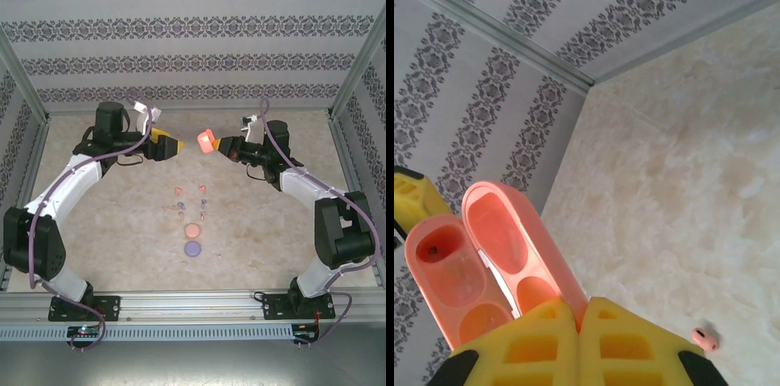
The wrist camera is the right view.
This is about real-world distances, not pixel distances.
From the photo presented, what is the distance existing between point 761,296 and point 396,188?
28.5cm

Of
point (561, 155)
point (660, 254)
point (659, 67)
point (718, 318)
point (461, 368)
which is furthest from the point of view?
point (561, 155)

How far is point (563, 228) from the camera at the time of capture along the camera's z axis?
0.617m

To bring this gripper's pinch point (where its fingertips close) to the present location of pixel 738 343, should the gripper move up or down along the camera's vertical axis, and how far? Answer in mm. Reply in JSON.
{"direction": "down", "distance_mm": 87}

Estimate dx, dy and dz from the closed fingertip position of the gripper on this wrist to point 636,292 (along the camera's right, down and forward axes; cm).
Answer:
(6.1, 8.3, 28.8)

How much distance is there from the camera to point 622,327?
0.073 metres

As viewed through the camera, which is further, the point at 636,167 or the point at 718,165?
the point at 636,167

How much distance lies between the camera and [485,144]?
0.739 metres

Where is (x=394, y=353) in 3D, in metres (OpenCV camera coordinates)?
(-0.432, 0.360, 0.686)

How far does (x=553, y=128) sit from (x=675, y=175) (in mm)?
479

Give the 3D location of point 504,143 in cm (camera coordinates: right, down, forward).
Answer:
(-19.9, -11.9, 76.0)

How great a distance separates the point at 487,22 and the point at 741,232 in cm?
68.3

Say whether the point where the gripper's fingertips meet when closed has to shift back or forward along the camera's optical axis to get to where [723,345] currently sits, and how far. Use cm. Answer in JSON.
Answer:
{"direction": "forward", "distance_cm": 17.6}

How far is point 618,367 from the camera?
58 millimetres

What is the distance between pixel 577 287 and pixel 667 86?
1.506 ft

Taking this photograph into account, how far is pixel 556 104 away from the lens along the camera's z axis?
808 mm

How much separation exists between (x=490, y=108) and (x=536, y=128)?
0.119 metres

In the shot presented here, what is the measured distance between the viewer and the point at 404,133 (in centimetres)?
66.1

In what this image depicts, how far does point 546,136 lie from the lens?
0.804 m

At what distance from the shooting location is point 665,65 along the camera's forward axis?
0.512 meters

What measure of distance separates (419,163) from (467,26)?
0.324 meters

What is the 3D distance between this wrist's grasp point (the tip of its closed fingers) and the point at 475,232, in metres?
0.040

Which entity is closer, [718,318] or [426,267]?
[426,267]

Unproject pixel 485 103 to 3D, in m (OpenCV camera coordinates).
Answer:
(-0.237, -0.209, 0.731)

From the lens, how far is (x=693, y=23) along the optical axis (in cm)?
49.1

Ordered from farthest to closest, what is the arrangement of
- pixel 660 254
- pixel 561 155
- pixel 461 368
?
pixel 561 155, pixel 660 254, pixel 461 368

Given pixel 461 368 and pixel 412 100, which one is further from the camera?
pixel 412 100
